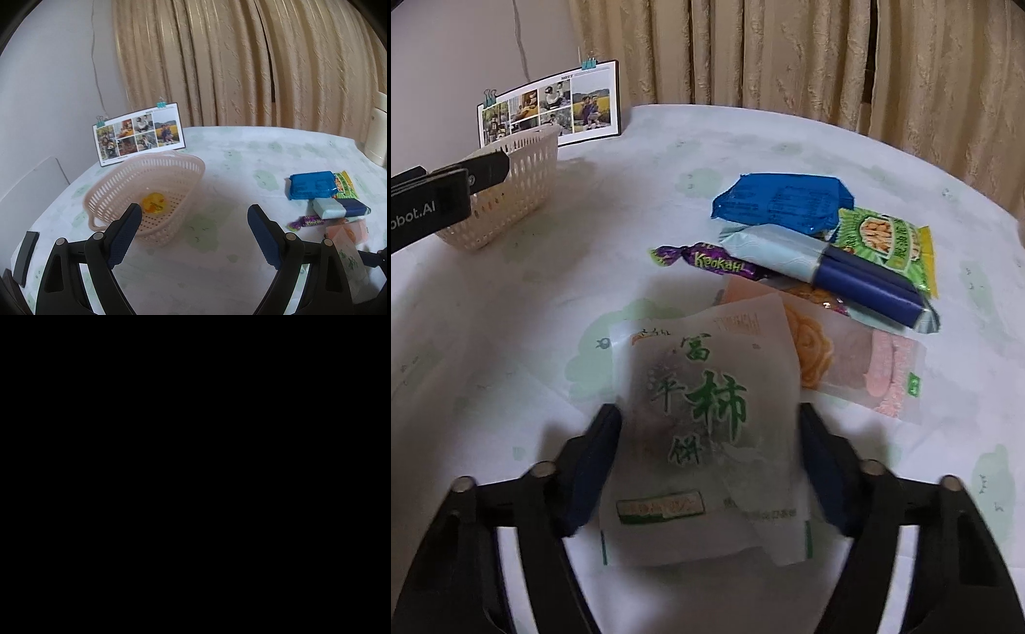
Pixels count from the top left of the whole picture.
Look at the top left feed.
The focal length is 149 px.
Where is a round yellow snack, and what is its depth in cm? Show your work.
Location: (154, 203)
Opposite edges: (150, 193), (157, 214)
Span in the image = √((157 - 150)² + (214 - 193)²) = 22 px
True span ≈ 3.4 cm
Distance from the camera = focal length × true span / span in the image = 149 × 3.4 / 22 = 23.0 cm
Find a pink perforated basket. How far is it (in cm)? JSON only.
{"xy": [169, 167], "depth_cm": 26.7}
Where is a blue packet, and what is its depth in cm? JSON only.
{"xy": [311, 185], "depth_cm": 19.3}
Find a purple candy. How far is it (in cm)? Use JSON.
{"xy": [307, 221], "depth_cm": 15.7}
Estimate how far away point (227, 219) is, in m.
0.21
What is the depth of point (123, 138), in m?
0.42
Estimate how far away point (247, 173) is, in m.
0.30
